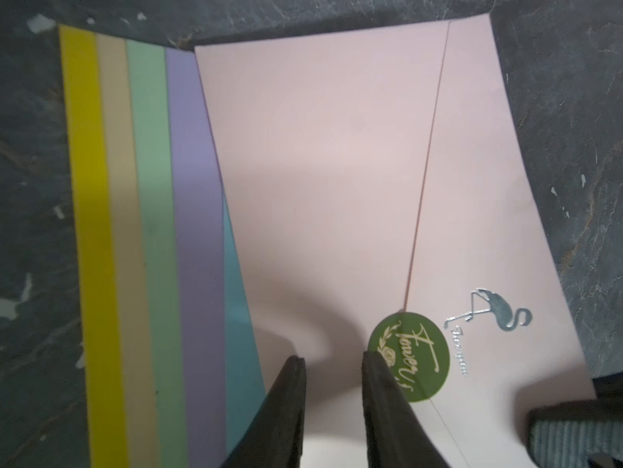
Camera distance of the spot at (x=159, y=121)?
About 8.8 cm from the camera.

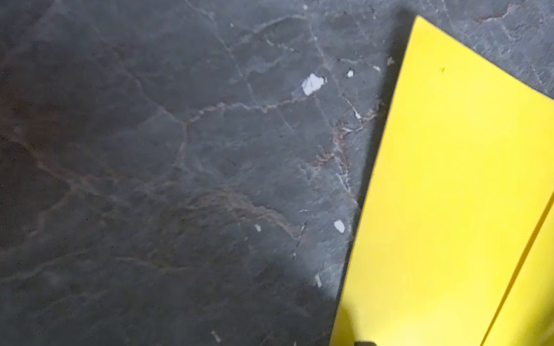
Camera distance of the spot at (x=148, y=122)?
About 8.2 cm from the camera.

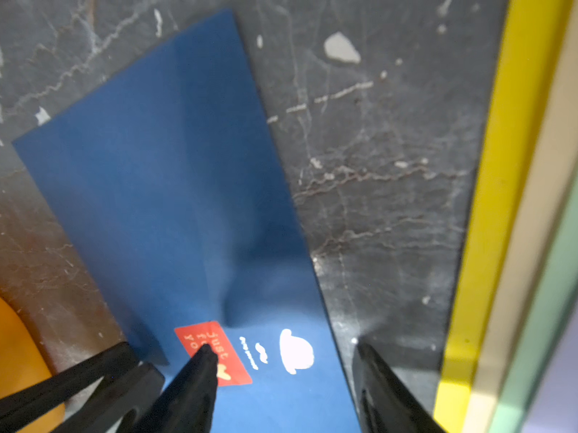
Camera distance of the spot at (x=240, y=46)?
About 6.5 cm from the camera.

